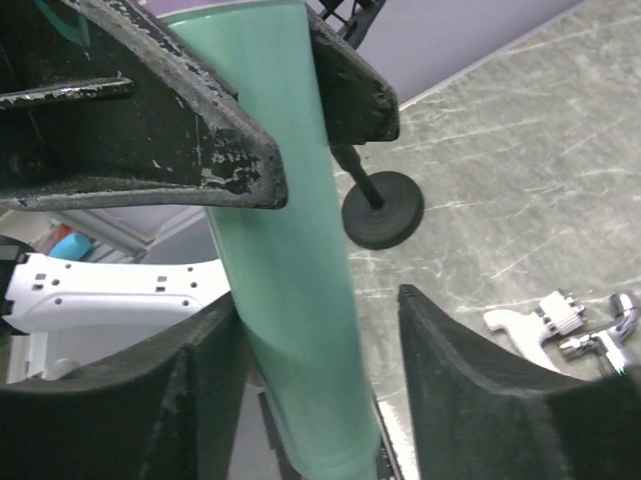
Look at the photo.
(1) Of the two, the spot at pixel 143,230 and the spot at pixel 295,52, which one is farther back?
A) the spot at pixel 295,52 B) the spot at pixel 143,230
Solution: B)
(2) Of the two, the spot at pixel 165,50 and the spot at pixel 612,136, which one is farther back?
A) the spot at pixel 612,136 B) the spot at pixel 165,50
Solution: A)
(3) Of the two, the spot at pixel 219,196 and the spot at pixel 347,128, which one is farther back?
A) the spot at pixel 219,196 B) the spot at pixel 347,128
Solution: B)
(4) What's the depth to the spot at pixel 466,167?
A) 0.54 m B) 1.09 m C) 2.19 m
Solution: A)
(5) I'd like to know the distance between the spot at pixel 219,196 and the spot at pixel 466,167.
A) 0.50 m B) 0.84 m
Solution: A)
